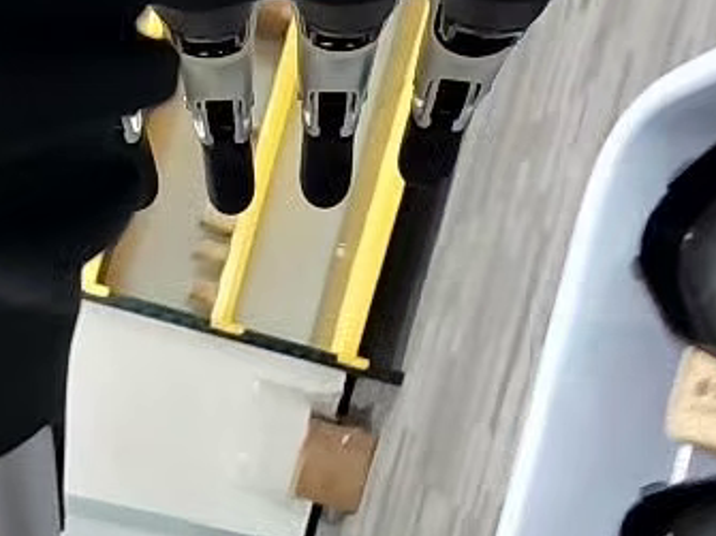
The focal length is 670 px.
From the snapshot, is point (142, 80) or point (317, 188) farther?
point (317, 188)

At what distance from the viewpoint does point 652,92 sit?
33.5 cm

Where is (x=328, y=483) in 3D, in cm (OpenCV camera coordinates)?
(-7.9, 56.1, 171.4)

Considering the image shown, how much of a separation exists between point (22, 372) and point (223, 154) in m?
0.111

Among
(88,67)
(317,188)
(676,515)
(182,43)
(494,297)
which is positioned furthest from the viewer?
(494,297)

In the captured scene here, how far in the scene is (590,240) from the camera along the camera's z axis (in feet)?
1.121

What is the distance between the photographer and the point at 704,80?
0.311 metres

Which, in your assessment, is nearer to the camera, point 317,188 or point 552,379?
point 317,188

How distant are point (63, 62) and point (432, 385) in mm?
1468

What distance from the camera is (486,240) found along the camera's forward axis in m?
1.465

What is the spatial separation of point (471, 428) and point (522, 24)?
123.4 centimetres

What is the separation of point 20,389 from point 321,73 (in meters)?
0.105

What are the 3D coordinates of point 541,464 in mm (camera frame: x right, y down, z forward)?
(90, 98, 338)

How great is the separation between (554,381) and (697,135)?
128mm

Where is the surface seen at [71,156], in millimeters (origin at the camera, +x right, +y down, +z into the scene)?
(-26, -10, 59)

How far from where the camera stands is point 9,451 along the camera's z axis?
2.56 inches

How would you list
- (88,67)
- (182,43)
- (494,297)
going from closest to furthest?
(88,67) < (182,43) < (494,297)

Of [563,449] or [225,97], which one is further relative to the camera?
[563,449]

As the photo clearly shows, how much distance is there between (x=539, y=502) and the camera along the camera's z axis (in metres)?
0.336

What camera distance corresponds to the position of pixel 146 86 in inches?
2.49

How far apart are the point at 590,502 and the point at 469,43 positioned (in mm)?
270

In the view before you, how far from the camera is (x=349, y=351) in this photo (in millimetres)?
1625

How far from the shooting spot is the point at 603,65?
125.3 centimetres
